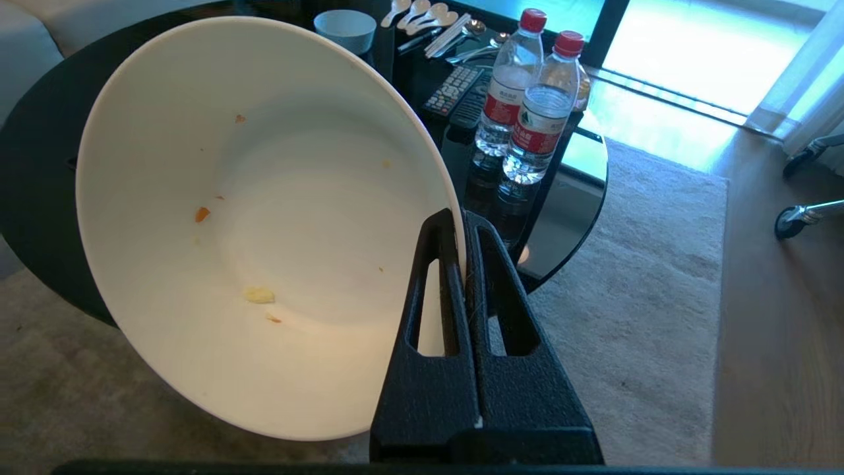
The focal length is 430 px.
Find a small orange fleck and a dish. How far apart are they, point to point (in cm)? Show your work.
Small orange fleck: pixel (202, 214), depth: about 16.5 cm
Dish: pixel (263, 218), depth: about 17.2 cm
Offset in the image plane: about 2.1 cm
Depth offset = 17.2 - 16.5 = 0.7 cm
Distance = sqrt(offset in the image plane^2 + depth offset^2) = sqrt(2.1^2 + 0.7^2) = 2.2 cm
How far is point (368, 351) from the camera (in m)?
0.164
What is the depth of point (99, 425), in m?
0.765
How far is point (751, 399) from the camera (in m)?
0.920
